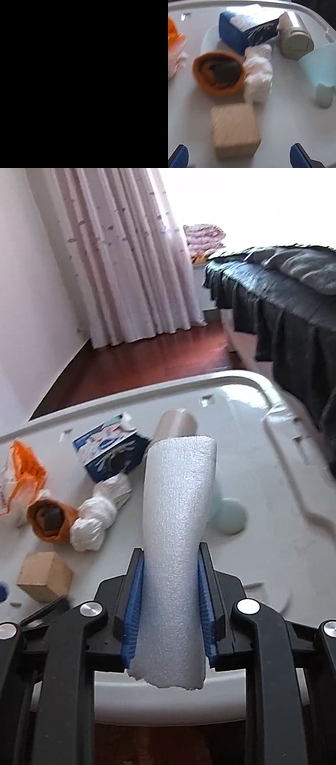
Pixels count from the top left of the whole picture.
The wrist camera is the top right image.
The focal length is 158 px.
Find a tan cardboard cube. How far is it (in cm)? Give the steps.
Location: (235, 133)
Opposite edges: (212, 133), (259, 128)
Apparent size = √((259 - 212)² + (133 - 128)²) = 47 px
Real size ≈ 3.6 cm
Distance = focal length × real size / apparent size = 158 × 3.6 / 47 = 12.1 cm
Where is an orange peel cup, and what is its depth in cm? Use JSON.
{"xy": [220, 76], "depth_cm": 15.0}
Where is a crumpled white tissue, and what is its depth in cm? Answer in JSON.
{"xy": [259, 71], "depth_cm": 16.5}
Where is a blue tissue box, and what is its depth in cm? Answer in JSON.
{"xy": [246, 29], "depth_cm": 17.8}
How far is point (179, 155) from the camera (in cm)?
9.8
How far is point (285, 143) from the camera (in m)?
0.151
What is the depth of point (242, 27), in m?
0.180
